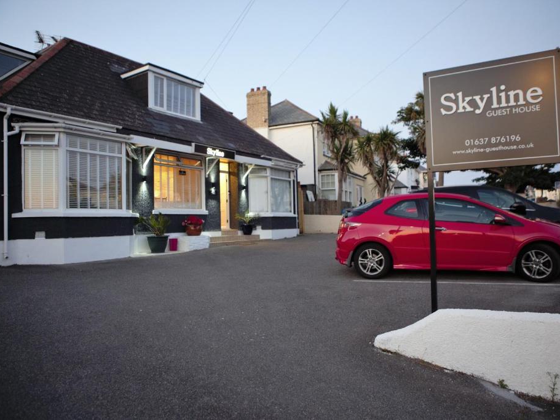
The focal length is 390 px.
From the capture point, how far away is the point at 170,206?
13491 millimetres

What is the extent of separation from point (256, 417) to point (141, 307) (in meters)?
3.19

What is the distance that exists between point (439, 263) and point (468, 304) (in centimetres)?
164

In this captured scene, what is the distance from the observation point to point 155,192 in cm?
1297

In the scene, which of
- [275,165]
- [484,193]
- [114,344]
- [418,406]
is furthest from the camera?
[275,165]

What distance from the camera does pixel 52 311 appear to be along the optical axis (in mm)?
5163

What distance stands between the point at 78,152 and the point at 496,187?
34.4ft

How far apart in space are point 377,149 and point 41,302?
21335 millimetres

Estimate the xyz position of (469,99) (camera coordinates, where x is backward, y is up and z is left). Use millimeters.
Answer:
(-4245, 1219, -2094)

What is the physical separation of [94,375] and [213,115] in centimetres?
1545

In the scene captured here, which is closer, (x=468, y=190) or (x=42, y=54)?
(x=468, y=190)

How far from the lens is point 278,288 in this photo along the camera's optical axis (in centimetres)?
664

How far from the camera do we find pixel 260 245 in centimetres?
1395

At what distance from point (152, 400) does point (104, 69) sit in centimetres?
1399

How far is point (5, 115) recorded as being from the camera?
9.34 m

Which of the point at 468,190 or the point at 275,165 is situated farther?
the point at 275,165

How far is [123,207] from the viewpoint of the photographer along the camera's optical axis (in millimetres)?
11161

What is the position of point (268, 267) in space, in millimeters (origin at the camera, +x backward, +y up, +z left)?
(-8929, -1311, 251)

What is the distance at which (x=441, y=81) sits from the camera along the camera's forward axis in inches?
172

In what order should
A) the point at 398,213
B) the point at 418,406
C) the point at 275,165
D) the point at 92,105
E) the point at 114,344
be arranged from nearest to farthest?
the point at 418,406
the point at 114,344
the point at 398,213
the point at 92,105
the point at 275,165

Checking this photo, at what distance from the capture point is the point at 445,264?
6.82 m

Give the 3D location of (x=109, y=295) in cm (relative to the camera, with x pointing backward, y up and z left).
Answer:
(-611, -133, 265)

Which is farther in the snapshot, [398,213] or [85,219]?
[85,219]
